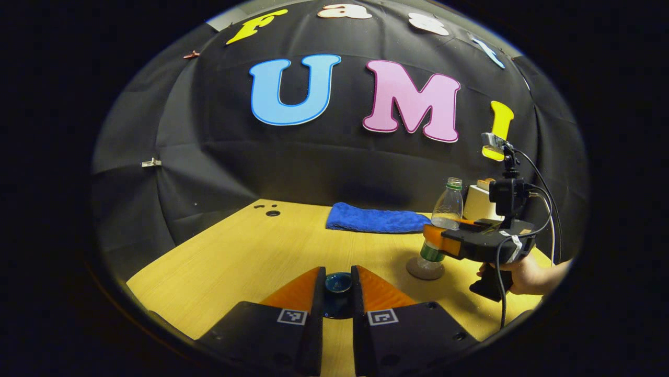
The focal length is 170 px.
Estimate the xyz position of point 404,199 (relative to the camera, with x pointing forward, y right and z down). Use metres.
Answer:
(0.603, 0.273, 0.036)

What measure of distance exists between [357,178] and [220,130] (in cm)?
61.1

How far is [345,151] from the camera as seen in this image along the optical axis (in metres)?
0.549

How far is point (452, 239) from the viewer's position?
187 millimetres

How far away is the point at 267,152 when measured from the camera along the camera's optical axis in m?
0.579

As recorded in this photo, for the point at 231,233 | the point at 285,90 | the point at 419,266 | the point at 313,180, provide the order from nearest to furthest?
the point at 419,266 → the point at 231,233 → the point at 285,90 → the point at 313,180

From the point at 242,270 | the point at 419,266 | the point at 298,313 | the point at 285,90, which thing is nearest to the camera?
the point at 298,313

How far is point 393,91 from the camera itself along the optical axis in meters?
0.424

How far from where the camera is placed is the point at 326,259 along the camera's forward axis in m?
0.345

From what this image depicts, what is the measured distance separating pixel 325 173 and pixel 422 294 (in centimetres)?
51.4

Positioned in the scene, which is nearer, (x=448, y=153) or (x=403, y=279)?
(x=403, y=279)

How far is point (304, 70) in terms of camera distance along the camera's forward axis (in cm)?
41.8

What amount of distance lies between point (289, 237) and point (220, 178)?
19.19 inches

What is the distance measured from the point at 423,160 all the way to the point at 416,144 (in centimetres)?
7.0

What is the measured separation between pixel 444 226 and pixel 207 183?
2.794ft

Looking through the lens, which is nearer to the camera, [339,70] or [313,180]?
[339,70]

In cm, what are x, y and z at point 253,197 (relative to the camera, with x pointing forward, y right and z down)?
(70.2, -37.3, 3.5)

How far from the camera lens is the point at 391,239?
440 millimetres

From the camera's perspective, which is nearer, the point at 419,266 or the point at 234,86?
the point at 419,266

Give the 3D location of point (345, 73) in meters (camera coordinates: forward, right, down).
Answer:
(0.419, 0.036, -0.440)

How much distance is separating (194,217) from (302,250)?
24.42 inches

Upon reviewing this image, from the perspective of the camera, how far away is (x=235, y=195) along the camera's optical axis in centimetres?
67.0

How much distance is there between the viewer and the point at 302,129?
52.4cm
